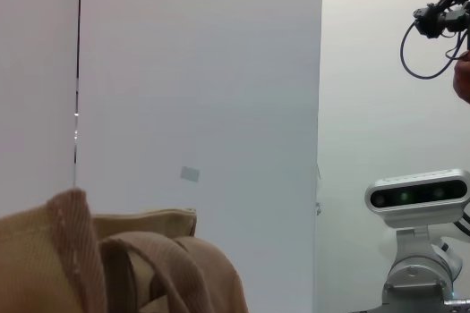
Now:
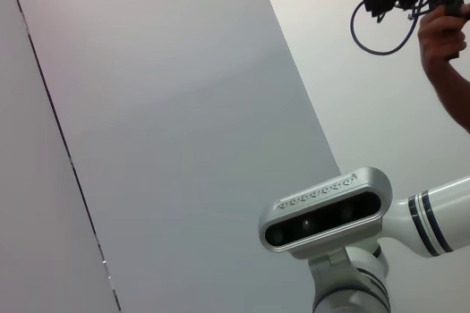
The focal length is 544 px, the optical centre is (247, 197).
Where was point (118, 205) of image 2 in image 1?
[110, 10]
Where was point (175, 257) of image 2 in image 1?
[143, 78]
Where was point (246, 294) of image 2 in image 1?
[193, 136]
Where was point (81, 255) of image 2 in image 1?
[59, 40]
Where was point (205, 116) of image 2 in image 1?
out of view
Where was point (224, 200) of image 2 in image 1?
[207, 44]
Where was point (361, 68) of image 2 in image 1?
[396, 6]
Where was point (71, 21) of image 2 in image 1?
out of view
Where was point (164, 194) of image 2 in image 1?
[155, 17]
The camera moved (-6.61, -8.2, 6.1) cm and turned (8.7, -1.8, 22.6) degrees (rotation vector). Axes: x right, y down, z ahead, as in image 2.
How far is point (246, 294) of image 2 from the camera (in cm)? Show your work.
In image 1: (193, 136)
Lens distortion: small
Corrected for the turn = (193, 136) rotated by (-8.7, 1.8, -22.6) degrees = (207, 239)
Shift in y = 239 - 294 = -55 px
Pixels from centre = 239 - 197 = 42 px
Depth = (focal length * move down - pixels from centre * move ahead) / shift = (544 * (-8.2) - 42 * 6.1) / (-55) = (-4460.8 - 256.2) / (-55) = -4717 / (-55) = 85.8 cm
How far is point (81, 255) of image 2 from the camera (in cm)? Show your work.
In image 1: (59, 40)
Lens distortion: small
Corrected for the turn = (59, 40) rotated by (-8.7, 1.8, -22.6) degrees = (53, 203)
Shift in y = 203 - 255 = -52 px
Pixels from centre = 203 - 197 = 6 px
Depth = (focal length * move down - pixels from centre * move ahead) / shift = (544 * (-8.2) - 6 * 6.1) / (-52) = (-4460.8 - 36.6) / (-52) = -4497.4 / (-52) = 86.5 cm
